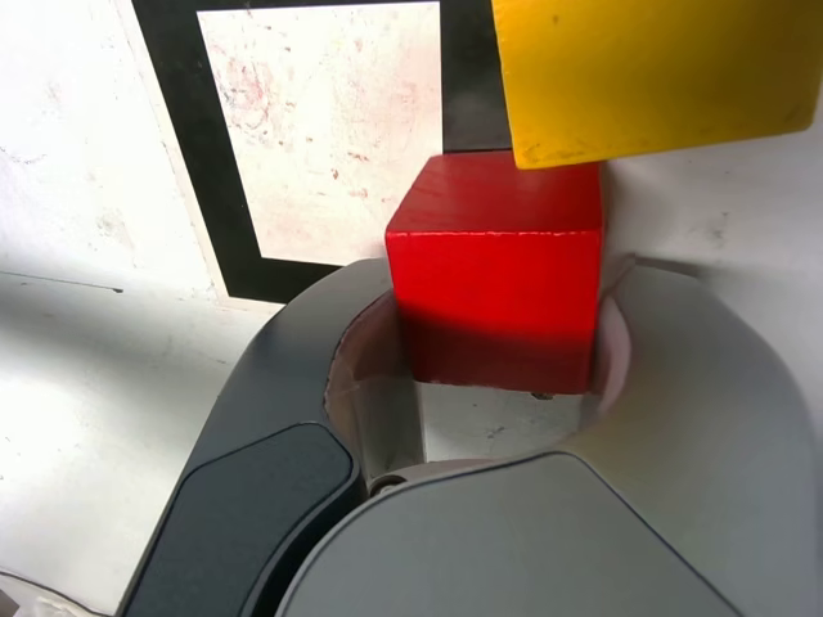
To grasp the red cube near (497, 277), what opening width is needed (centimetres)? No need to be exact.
Roughly 4 cm
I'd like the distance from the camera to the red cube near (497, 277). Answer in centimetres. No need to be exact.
Roughly 9 cm
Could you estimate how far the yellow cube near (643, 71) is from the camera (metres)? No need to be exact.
Roughly 0.07 m
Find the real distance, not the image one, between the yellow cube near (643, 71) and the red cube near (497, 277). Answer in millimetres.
Roughly 40 mm
